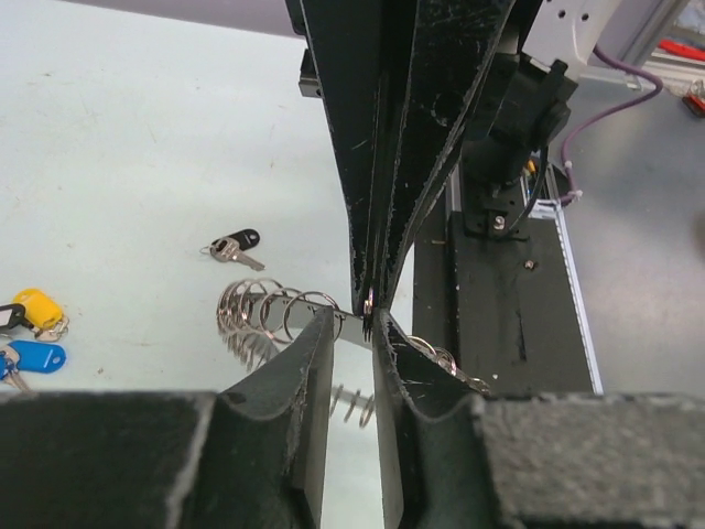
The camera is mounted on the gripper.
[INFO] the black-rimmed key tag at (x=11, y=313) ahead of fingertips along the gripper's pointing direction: 10.7 centimeters
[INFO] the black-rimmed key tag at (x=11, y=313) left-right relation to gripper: left
